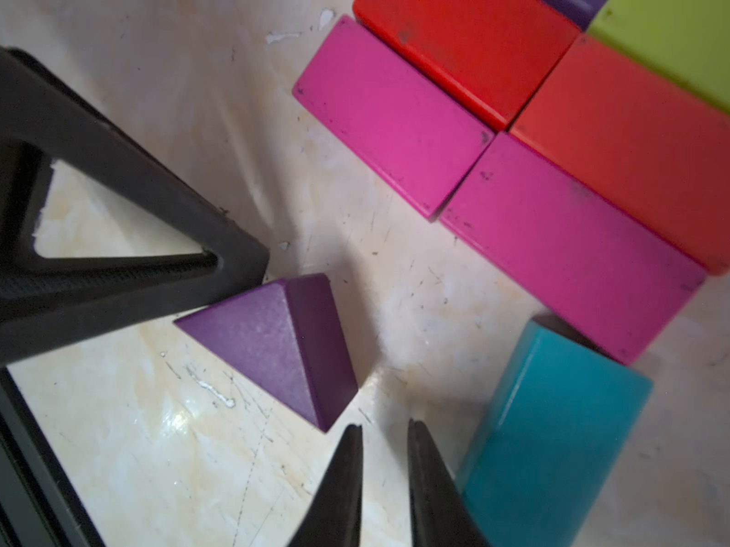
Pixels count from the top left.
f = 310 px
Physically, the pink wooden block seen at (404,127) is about six centimetres in length.
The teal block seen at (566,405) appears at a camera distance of eight centimetres.
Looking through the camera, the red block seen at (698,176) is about eight centimetres away.
